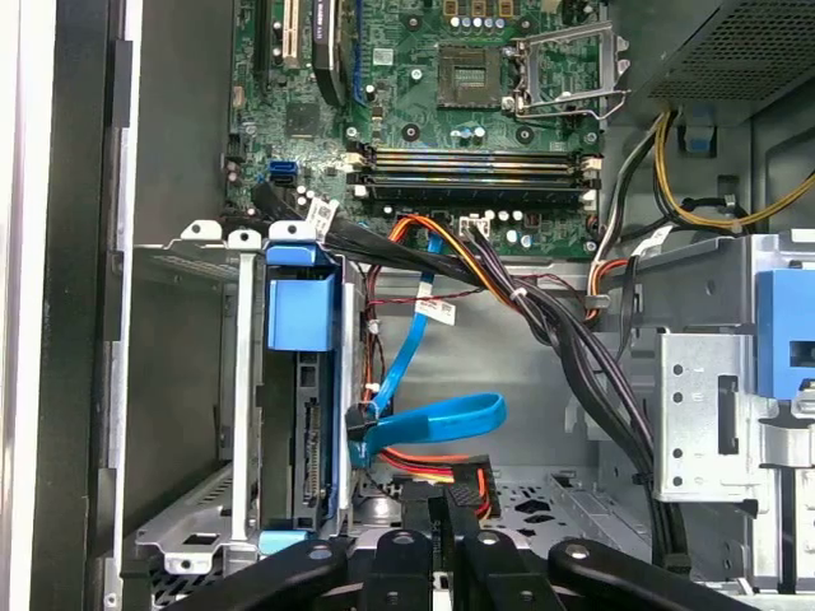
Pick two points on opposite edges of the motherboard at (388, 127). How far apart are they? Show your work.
True size: about 24.3 cm
Edges: (230, 126), (600, 130)
Apparent size = sqrt((600 - 230)^2 + (130 - 126)^2) = 370 px
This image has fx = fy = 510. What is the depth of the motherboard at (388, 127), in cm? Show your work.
Distance from the camera = focal length * true size / apparent size = 510 * 24.3 / 370 = 33.5 cm
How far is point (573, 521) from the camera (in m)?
0.268
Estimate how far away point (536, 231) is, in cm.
32.8
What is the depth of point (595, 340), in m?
0.256
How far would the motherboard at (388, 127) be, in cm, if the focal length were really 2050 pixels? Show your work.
Distance from the camera = focal length * true size / apparent size = 2050 * 24.3 / 370 = 134.6 cm
